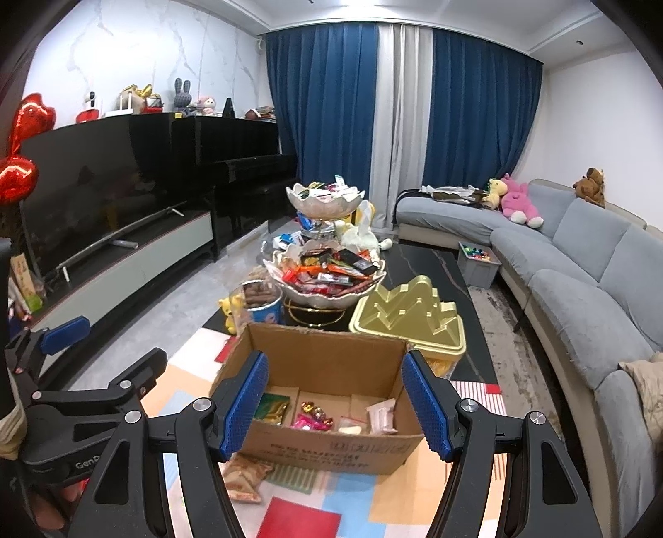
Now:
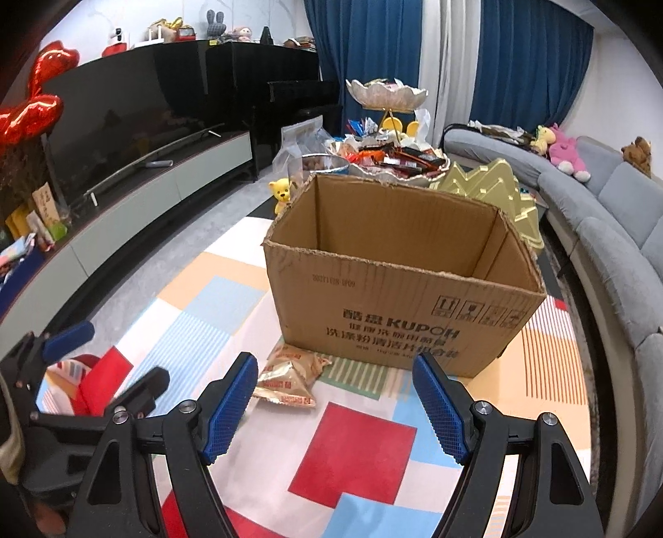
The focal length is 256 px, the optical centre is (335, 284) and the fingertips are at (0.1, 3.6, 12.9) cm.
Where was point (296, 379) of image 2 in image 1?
[245, 483]
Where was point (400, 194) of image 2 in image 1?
[318, 338]
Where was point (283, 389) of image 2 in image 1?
[236, 489]
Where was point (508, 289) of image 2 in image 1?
[384, 437]
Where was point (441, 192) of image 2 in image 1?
[352, 334]
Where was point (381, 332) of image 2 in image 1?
[301, 455]
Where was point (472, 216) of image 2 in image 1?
[382, 350]
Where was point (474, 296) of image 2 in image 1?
[357, 442]
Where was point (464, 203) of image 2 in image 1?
[374, 341]
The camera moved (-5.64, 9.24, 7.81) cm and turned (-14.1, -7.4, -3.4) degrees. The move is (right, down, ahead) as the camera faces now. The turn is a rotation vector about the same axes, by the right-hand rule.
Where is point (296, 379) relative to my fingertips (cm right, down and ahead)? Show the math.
Match in image 1: (245, 483)
Lens distortion: too large to triangulate
Depth by eye ≈ 23.0 cm
Right of the camera ≈ -3.7 cm
Down from the camera ≈ 9.0 cm
From the fingertips = (right, down, depth) − fingertips = (-3.7, 9.0, 23.0) − (0.1, 3.6, 12.9) = (-3.8, 5.4, 10.1) cm
Is that point where the fingertips would close? no
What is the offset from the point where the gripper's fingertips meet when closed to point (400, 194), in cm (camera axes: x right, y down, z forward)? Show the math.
Match in image 1: (318, 338)
Lens distortion: too large to triangulate
Depth by eye ≈ 27.7 cm
Right of the camera ≈ 7.6 cm
Down from the camera ≈ -10.5 cm
From the fingertips = (right, down, depth) − fingertips = (7.6, -10.5, 27.7) − (0.1, 3.6, 12.9) = (7.5, -14.1, 14.8) cm
Is that point where the fingertips would close? no
